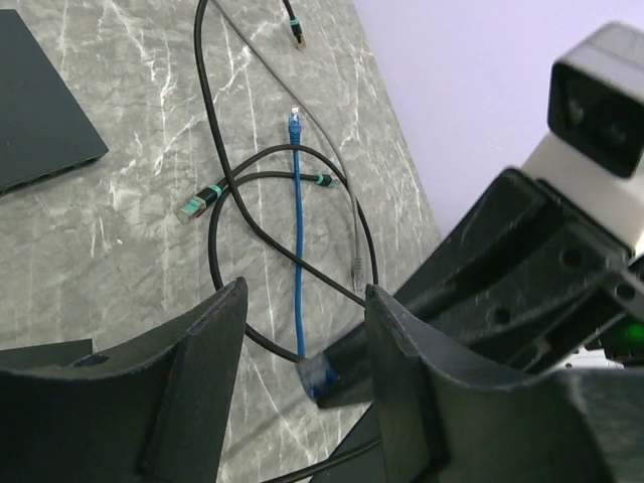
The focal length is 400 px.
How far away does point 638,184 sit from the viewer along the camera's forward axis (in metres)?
0.149

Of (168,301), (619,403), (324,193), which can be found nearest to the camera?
(619,403)

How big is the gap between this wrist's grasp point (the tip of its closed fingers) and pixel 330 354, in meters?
0.033

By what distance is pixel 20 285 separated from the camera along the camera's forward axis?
0.232 metres

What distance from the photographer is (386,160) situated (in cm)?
66.1

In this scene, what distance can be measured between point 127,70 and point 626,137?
0.345 m

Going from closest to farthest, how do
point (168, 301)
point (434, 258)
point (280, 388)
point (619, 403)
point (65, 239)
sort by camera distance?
point (619, 403) → point (434, 258) → point (65, 239) → point (168, 301) → point (280, 388)

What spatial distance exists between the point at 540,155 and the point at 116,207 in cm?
27.4

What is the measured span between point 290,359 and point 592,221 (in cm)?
28.1

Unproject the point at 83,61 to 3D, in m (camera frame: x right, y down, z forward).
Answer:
(-0.182, -0.140, 0.298)

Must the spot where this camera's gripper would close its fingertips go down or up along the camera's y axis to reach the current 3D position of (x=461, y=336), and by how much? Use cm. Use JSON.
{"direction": "down", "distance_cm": 1.9}

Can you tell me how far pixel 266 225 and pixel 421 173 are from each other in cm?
45.8

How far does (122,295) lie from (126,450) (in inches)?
9.39

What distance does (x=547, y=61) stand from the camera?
1.999 feet

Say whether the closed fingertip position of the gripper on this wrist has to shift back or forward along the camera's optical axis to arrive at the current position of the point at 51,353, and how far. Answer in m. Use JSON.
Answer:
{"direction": "forward", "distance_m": 0.064}

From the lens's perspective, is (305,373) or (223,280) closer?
(305,373)

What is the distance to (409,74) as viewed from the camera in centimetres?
73.6

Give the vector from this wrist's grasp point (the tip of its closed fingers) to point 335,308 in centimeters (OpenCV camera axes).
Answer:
(2.3, 5.6, 30.1)

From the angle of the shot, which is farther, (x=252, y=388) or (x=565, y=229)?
(x=252, y=388)

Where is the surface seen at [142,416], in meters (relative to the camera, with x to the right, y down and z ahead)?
(-0.030, 0.029, 0.065)

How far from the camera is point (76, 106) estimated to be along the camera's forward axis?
260mm

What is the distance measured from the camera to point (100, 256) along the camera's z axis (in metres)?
0.270

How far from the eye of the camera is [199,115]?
0.374m

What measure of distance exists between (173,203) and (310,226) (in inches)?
6.76

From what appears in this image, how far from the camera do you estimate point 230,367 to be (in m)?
0.126

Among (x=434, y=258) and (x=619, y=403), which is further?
(x=434, y=258)

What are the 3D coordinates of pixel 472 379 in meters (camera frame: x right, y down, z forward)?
(0.024, 0.022, 0.063)
